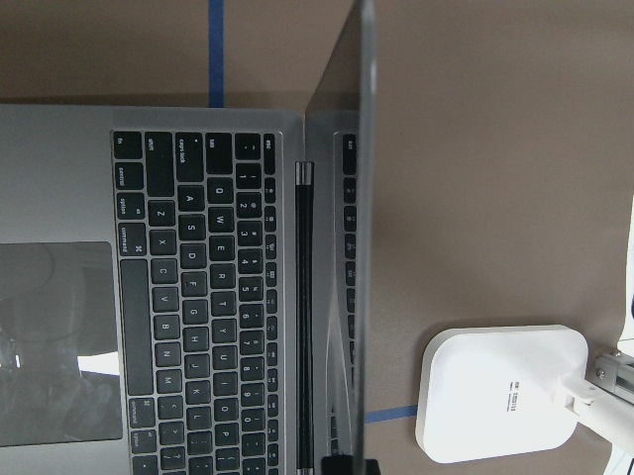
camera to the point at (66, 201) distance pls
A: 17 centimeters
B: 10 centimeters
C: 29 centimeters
C
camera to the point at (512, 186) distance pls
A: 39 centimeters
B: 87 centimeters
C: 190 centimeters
A
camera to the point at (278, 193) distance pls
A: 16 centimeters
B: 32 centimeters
B
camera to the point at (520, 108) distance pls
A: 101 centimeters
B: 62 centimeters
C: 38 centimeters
C
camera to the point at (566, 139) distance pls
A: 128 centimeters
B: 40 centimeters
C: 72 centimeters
B
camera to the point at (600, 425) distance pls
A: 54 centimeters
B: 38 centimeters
B
